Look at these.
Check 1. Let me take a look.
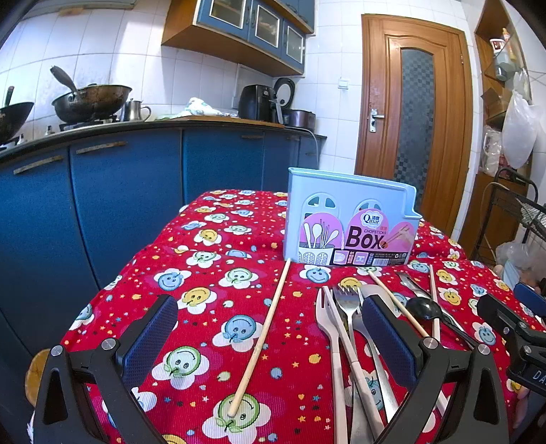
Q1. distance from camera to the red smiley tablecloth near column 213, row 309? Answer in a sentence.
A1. The camera sees the red smiley tablecloth near column 213, row 309 at a depth of 7.0 inches.

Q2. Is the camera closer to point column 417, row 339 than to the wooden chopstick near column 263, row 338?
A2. Yep

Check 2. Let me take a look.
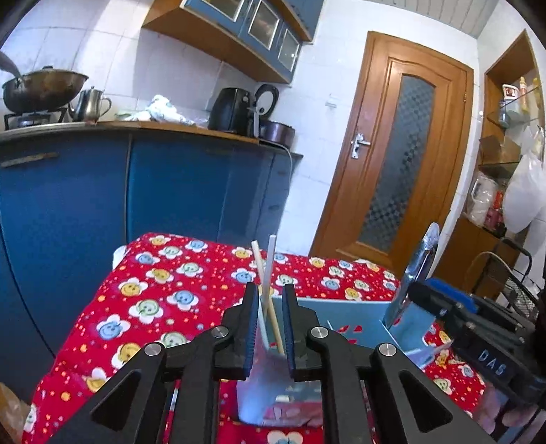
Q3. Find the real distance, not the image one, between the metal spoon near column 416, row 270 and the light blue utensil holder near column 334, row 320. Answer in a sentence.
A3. A straight line from the metal spoon near column 416, row 270 to the light blue utensil holder near column 334, row 320 would be 3.3 inches long.

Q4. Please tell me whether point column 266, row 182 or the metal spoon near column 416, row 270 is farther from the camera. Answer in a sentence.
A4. Between point column 266, row 182 and the metal spoon near column 416, row 270, the more distant from the lens is point column 266, row 182.

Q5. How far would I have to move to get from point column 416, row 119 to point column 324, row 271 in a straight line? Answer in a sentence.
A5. The actual distance between point column 416, row 119 and point column 324, row 271 is close to 54.0 inches.

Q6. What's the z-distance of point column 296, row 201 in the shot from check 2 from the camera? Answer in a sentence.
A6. The depth of point column 296, row 201 in the shot from check 2 is 64.1 inches.

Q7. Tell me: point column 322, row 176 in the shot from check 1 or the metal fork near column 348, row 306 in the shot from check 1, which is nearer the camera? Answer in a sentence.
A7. Between point column 322, row 176 in the shot from check 1 and the metal fork near column 348, row 306 in the shot from check 1, the lens is nearest to the metal fork near column 348, row 306 in the shot from check 1.

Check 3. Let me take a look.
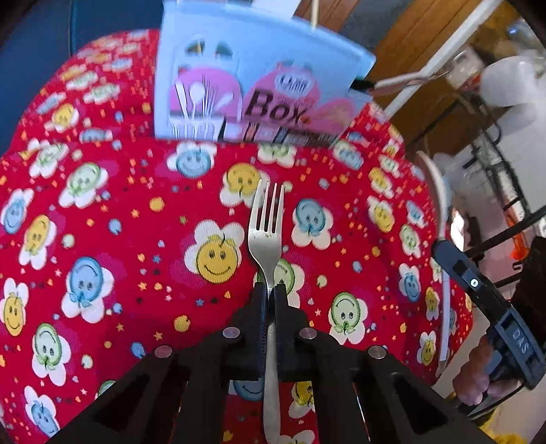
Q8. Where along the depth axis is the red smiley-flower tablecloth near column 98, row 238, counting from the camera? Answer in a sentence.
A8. From the lens, the red smiley-flower tablecloth near column 98, row 238 is about 4.1 inches away.

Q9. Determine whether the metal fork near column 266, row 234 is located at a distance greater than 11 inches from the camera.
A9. Nope

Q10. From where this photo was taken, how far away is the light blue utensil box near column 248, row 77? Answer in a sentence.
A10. The light blue utensil box near column 248, row 77 appears at a camera distance of 5.0 inches.

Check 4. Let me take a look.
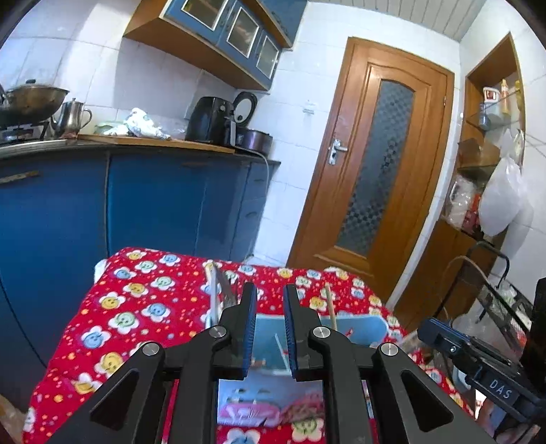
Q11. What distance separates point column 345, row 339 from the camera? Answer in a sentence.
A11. The camera depth at point column 345, row 339 is 2.7 inches.

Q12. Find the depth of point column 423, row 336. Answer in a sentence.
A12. Looking through the camera, point column 423, row 336 is about 5.1 inches away.

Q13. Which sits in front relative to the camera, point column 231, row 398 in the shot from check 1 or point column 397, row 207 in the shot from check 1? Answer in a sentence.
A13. Point column 231, row 398 in the shot from check 1 and point column 397, row 207 in the shot from check 1 differ in depth, and the closer of them is point column 231, row 398 in the shot from check 1.

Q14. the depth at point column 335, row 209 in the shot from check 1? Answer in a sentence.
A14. Relative to the camera, point column 335, row 209 in the shot from check 1 sits at a depth of 9.7 inches.

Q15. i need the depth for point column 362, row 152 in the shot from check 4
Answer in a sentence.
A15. The distance from the camera to point column 362, row 152 in the shot from check 4 is 53.0 inches.

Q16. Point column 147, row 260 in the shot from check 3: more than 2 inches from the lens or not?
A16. Yep

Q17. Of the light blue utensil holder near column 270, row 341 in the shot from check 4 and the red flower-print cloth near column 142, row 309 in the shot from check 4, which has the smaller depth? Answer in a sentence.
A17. Of the light blue utensil holder near column 270, row 341 in the shot from check 4 and the red flower-print cloth near column 142, row 309 in the shot from check 4, the shallower in depth is the light blue utensil holder.

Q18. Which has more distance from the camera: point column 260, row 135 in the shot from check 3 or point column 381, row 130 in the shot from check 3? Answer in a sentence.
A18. Out of point column 381, row 130 in the shot from check 3 and point column 260, row 135 in the shot from check 3, the one further from the camera is point column 381, row 130 in the shot from check 3.

